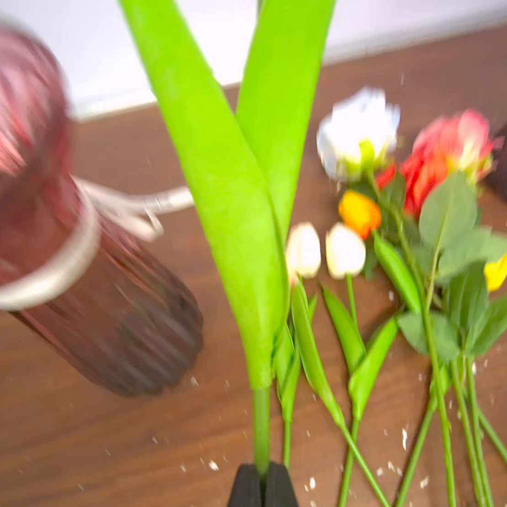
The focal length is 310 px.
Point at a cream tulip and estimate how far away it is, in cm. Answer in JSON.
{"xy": [346, 247], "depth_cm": 30.0}
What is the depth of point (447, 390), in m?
0.28
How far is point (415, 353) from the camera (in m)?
0.29
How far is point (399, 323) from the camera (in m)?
0.28
